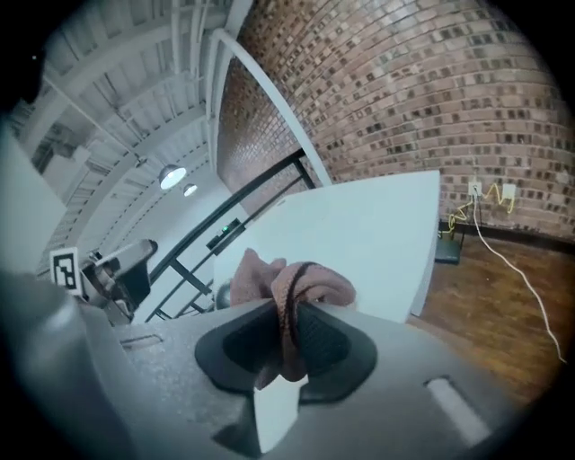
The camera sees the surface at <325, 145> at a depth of 3.6 ft.
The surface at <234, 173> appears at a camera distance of 11.8 ft.
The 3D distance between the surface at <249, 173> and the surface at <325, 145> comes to 7.0 ft.
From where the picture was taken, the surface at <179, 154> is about 9.3 ft away.
